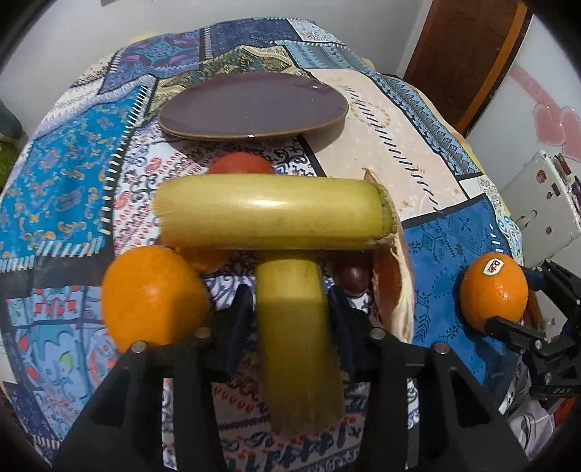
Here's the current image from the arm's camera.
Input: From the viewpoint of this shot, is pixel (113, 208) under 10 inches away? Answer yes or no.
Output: Yes.
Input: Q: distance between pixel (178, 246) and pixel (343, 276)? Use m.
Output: Roughly 0.090 metres.
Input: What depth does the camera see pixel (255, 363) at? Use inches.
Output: Roughly 4.1 inches.
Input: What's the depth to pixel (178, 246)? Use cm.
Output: Roughly 9.2 centimetres.
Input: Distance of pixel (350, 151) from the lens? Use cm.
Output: Roughly 18.8 centimetres.
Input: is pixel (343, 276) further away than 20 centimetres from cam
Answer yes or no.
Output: No.
